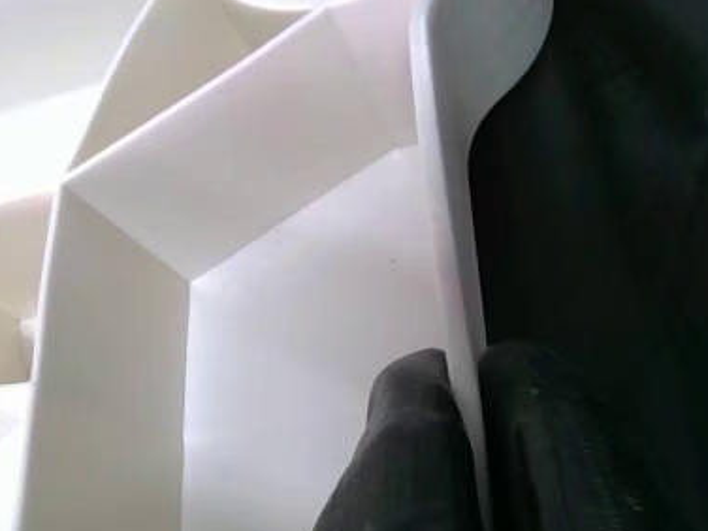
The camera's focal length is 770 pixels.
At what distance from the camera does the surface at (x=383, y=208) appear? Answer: It's 14.5 cm away.
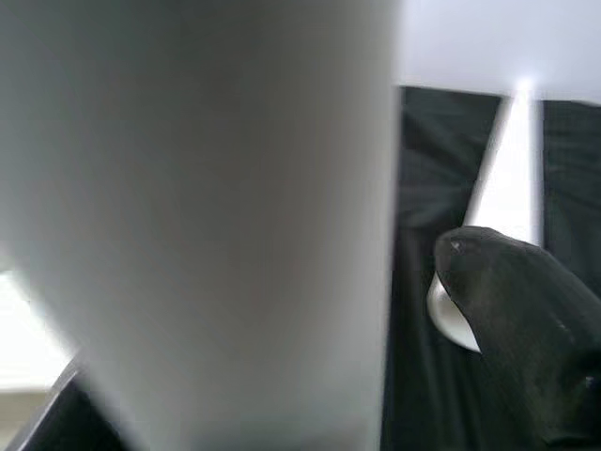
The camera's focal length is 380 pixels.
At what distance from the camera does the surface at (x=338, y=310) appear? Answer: It's 6.2 cm away.
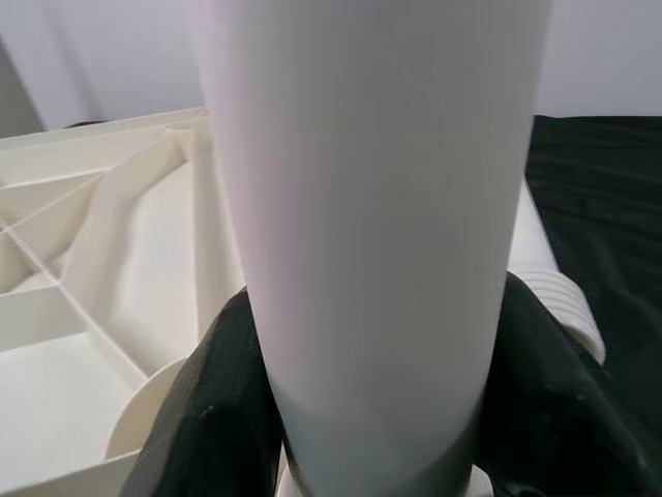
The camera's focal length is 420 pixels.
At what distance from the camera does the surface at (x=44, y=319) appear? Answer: It's 21.1 cm away.
